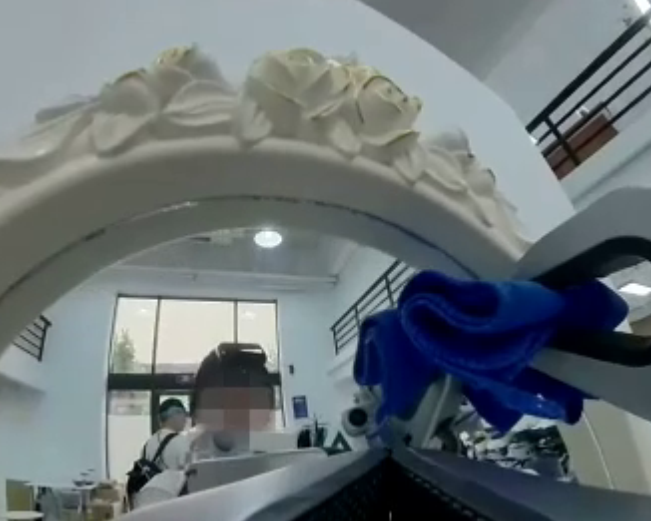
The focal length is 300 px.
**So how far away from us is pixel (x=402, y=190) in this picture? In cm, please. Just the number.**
16.5

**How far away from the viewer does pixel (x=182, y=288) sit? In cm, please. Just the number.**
616.9

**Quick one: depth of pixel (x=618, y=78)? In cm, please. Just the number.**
160.4

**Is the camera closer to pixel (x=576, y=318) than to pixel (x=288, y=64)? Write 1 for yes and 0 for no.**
1

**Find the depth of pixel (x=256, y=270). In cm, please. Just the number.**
622.2

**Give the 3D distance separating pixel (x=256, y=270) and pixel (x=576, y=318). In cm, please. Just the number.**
630.2

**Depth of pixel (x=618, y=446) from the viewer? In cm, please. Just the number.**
13.2

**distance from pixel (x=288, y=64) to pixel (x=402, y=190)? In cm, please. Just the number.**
8.8

